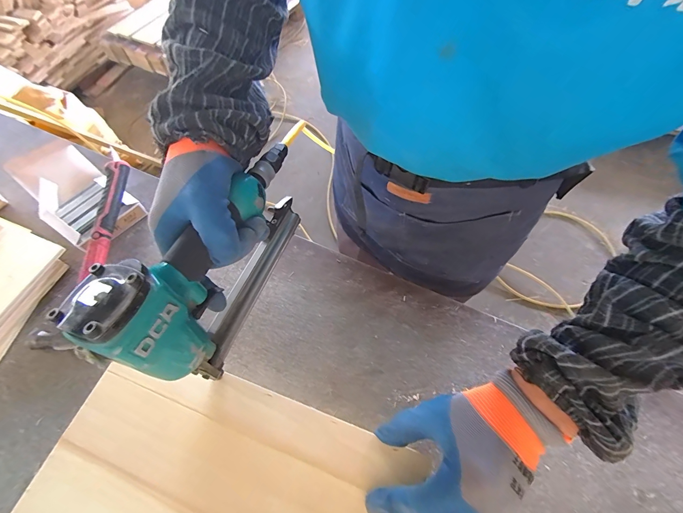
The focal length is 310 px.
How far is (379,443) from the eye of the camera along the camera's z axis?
30.0 centimetres

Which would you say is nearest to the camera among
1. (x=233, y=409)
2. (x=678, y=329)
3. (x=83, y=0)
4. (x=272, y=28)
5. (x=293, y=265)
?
(x=678, y=329)

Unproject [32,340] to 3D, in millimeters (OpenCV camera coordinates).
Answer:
(-458, 125, 465)

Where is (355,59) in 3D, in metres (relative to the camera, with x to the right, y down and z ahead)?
(0.012, -0.169, 0.269)

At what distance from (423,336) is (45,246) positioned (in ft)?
2.078

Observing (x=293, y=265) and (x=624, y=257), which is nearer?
(x=624, y=257)

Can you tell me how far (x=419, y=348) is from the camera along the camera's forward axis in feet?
1.527

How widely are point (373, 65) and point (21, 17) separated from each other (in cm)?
269.4

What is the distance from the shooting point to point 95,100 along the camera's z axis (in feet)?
6.725

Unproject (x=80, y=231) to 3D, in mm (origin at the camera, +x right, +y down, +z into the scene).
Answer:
(-465, -45, 560)

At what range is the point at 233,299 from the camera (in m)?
0.333

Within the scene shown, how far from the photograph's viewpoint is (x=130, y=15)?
6.714 feet

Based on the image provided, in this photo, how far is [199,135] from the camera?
0.266m

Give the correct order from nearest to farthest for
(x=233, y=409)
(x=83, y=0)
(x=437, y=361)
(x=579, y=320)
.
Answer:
(x=579, y=320), (x=233, y=409), (x=437, y=361), (x=83, y=0)

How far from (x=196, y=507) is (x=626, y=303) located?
0.410 metres

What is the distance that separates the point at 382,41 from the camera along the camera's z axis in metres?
0.240

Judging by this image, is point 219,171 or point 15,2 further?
point 15,2

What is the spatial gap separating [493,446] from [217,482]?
247 millimetres

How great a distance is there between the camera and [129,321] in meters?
0.203

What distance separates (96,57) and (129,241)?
7.460 ft

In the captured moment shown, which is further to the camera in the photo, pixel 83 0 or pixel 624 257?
pixel 83 0

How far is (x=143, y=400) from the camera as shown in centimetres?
33.0

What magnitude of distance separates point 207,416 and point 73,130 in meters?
1.620
